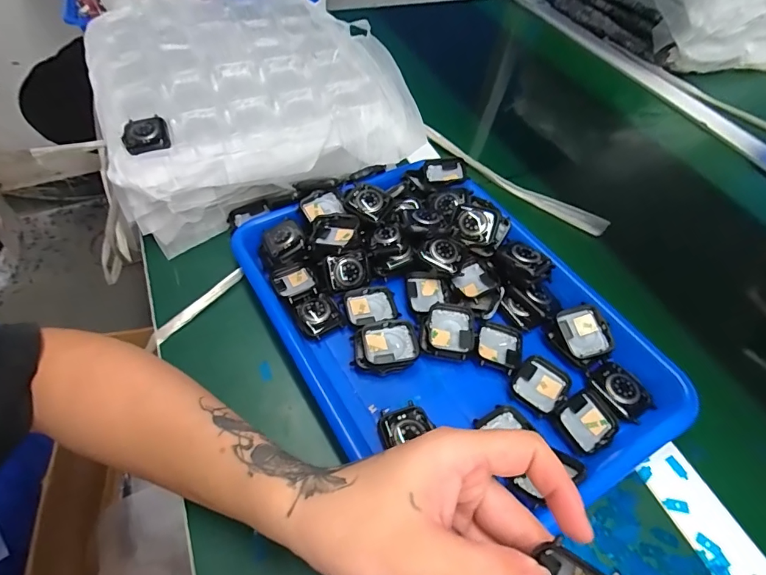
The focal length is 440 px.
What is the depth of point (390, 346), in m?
0.34
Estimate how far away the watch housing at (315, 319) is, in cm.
36.8
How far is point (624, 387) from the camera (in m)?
0.33
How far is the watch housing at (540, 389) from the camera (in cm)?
33.8
